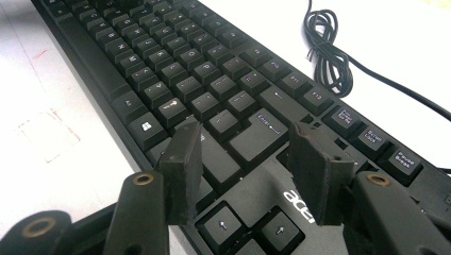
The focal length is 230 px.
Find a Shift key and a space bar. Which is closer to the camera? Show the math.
Shift key: at (254, 145), depth ≈ 13.2 cm
Space bar: at (106, 77), depth ≈ 16.4 cm
Depths: 13.2 < 16.4
Closer to the camera: Shift key
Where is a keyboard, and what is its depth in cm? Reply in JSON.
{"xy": [174, 70], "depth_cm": 16.4}
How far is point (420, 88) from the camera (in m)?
0.192
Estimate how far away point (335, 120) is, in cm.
14.1
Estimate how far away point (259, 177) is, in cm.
12.5
